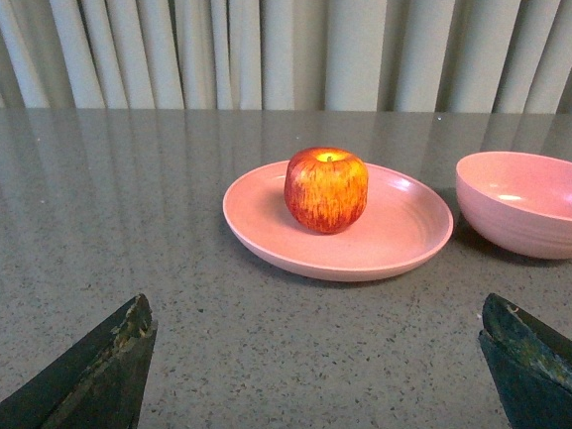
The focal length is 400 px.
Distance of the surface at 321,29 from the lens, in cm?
68.2 centimetres
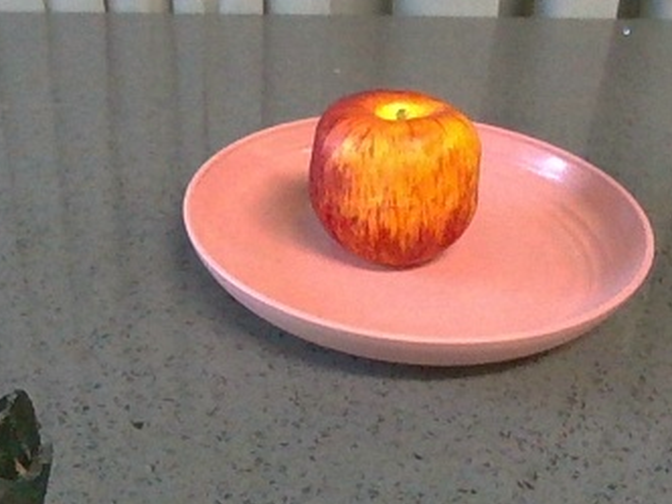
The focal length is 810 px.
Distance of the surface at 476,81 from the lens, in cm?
57.6 centimetres
